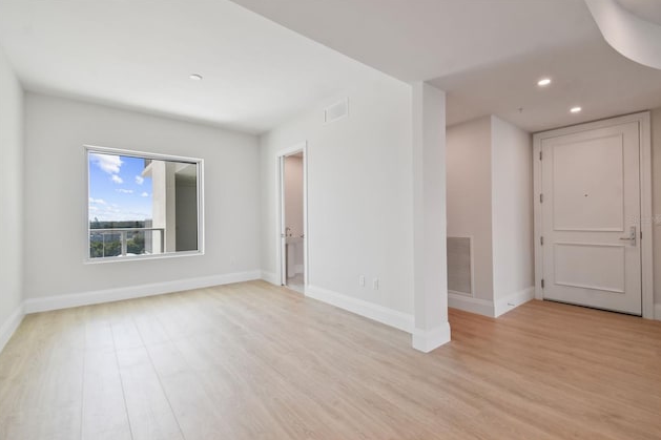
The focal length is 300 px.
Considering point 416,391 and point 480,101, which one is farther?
point 480,101

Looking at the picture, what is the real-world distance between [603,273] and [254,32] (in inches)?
196

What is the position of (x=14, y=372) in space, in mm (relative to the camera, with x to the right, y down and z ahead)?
(-2536, 1220, 2449)

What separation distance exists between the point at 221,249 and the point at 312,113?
9.61 ft

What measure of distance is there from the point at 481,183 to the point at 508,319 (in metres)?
1.68

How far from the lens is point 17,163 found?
11.7 feet

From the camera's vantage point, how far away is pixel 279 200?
17.9 feet

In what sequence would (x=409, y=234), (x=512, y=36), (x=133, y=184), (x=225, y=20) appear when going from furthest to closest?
(x=133, y=184) → (x=409, y=234) → (x=225, y=20) → (x=512, y=36)

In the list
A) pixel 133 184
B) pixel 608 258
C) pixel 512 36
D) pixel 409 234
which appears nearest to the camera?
pixel 512 36

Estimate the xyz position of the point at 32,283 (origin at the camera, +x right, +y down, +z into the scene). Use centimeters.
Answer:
(-387, 82, 396)

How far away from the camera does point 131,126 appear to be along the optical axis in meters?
4.67

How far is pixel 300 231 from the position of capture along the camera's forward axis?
22.4ft

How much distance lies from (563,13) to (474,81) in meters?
0.92

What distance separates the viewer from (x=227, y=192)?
5.67m

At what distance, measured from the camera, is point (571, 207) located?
13.8 ft

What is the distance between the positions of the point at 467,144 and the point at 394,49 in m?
2.18

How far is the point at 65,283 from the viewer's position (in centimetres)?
418

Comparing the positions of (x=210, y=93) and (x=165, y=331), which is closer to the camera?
(x=165, y=331)

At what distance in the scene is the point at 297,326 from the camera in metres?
3.45

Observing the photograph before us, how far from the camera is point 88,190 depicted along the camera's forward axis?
437 centimetres

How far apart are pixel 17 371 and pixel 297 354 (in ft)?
7.38

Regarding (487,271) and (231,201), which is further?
(231,201)

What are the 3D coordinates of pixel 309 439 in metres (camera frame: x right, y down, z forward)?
(-0.12, 1.22, 1.69)
